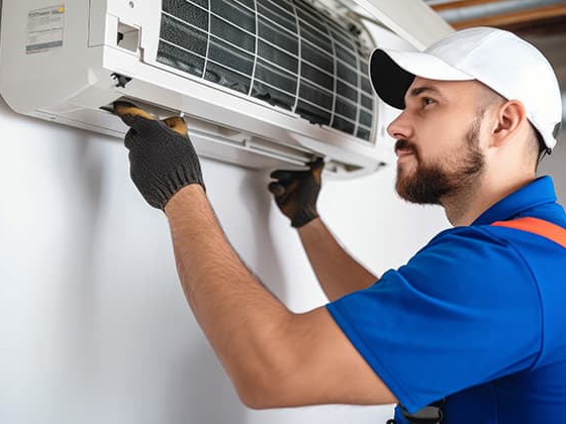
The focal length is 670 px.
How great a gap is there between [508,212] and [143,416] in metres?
0.70

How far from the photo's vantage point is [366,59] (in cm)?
144

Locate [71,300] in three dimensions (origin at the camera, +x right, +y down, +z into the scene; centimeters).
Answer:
(-33, 14, 105)

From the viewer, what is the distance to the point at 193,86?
38.2 inches

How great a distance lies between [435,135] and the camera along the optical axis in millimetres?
1069

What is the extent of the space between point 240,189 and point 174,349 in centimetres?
37

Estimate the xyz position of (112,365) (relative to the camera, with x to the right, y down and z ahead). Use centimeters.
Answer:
(-28, 25, 111)

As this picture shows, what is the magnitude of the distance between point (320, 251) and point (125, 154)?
1.66ft

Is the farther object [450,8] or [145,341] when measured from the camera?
[450,8]

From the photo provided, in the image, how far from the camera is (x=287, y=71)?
44.9 inches

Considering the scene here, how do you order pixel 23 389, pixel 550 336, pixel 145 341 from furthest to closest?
pixel 145 341 > pixel 23 389 > pixel 550 336

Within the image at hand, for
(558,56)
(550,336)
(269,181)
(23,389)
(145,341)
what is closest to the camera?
(550,336)

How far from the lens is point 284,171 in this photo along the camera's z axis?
1.47 metres

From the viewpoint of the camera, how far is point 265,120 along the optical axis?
111cm

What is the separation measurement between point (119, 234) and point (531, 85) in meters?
0.73

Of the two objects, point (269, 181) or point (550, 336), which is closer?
point (550, 336)

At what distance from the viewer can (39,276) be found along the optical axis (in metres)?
1.01

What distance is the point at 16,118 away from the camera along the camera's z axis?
995mm

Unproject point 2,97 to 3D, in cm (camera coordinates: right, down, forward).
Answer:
(-40, -16, 98)

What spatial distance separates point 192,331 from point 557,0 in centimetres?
166

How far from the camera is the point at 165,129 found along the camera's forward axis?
3.23 feet

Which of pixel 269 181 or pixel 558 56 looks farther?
pixel 558 56

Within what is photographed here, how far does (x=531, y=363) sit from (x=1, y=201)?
757mm
